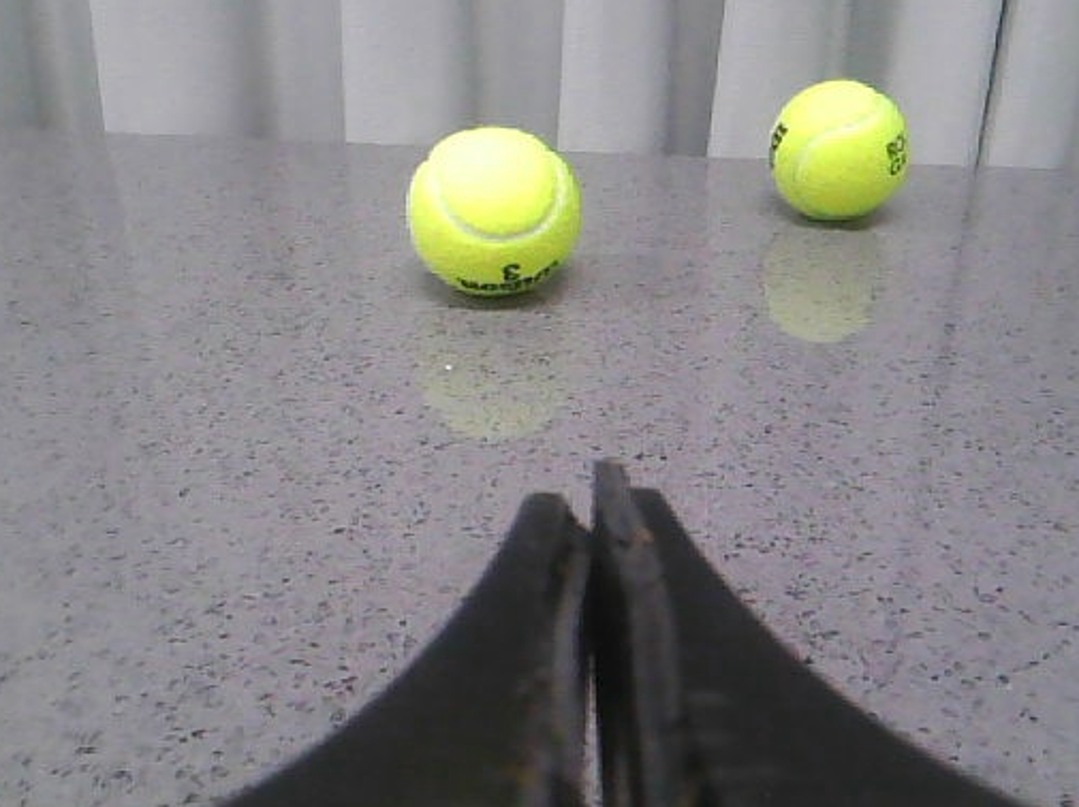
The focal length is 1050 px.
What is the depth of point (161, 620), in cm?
23.0
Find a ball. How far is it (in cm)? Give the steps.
Location: (838, 135)
Edges: (838, 80), (838, 218)
Size in pixels = 218 − 80 = 138 px
True size ≈ 6.4 cm
Distance from the camera = focal length × true size / size in pixels = 1050 × 6.4 / 138 = 48.7 cm
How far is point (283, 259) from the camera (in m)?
0.437
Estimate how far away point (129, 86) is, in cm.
62.1
